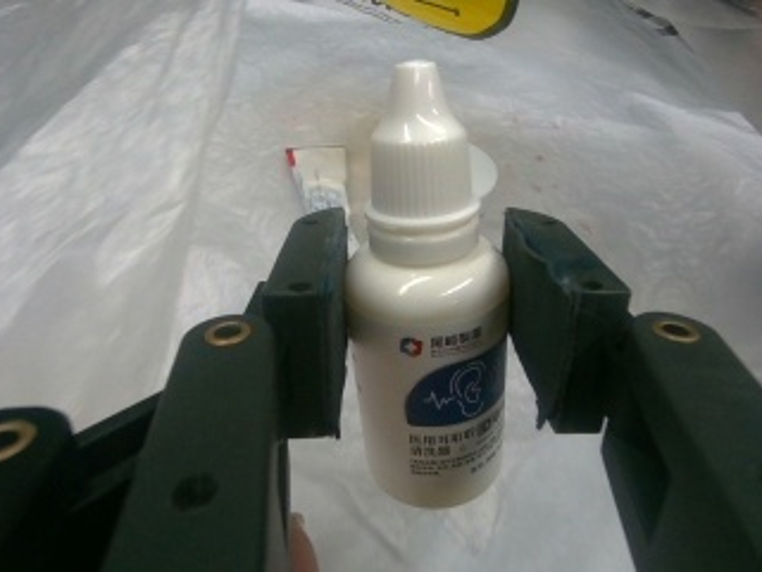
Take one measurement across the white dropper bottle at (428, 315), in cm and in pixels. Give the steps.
Real size ~ 9.1 cm
Edge pixels: (428, 60), (428, 506)
Size in the image = 506 - 60 = 446 px
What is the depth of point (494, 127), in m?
0.318
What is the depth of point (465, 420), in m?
0.106
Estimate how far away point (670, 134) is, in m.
0.330
